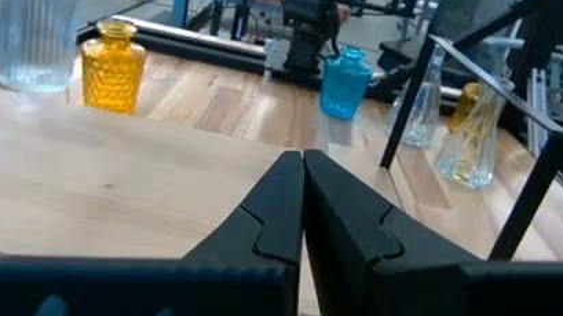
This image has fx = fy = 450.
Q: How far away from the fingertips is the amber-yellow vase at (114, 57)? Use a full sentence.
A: Measured at the fingertips, my distance to the amber-yellow vase at (114, 57) is 440 millimetres.
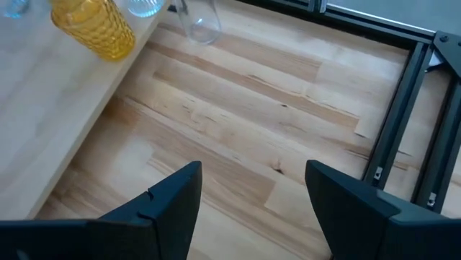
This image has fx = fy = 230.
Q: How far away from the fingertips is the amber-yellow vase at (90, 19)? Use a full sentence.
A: Measured at the fingertips, my distance to the amber-yellow vase at (90, 19) is 278 millimetres.
